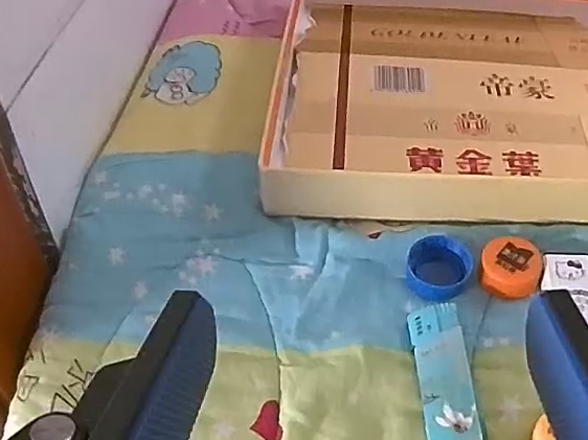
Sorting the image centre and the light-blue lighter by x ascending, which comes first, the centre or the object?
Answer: the centre
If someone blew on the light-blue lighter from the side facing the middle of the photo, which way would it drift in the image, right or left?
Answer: right
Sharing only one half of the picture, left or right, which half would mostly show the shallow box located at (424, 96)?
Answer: right
